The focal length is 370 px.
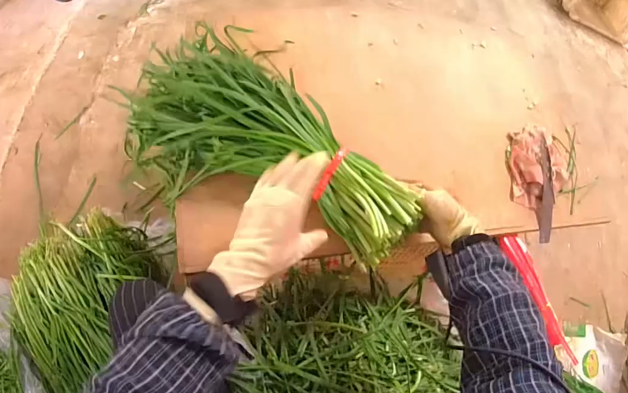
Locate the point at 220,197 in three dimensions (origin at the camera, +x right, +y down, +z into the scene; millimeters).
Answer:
(-143, -2, 557)

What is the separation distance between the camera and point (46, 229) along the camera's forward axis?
0.898 m

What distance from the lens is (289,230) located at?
389mm

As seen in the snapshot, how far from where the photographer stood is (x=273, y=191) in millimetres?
407

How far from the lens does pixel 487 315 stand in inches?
14.16

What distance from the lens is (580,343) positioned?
3.094 ft

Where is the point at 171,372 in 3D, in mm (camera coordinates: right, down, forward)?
(-135, 154, 294)

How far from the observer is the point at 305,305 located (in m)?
0.686

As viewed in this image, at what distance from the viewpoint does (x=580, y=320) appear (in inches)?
38.44

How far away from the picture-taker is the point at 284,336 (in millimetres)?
649

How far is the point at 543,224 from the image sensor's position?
2.025 feet

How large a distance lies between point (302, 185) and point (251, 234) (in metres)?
0.078

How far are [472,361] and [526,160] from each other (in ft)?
1.486

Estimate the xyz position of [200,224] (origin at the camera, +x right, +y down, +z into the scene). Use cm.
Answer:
(-17.0, 3.8, 53.8)
